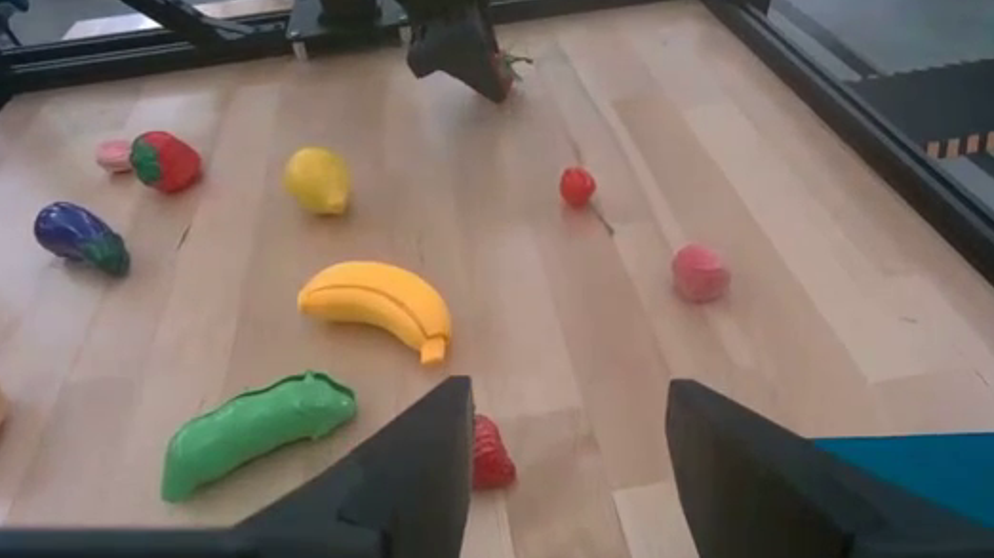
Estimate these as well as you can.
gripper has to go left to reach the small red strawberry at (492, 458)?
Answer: Yes.
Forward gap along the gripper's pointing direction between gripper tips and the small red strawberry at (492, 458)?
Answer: 5.4 in.
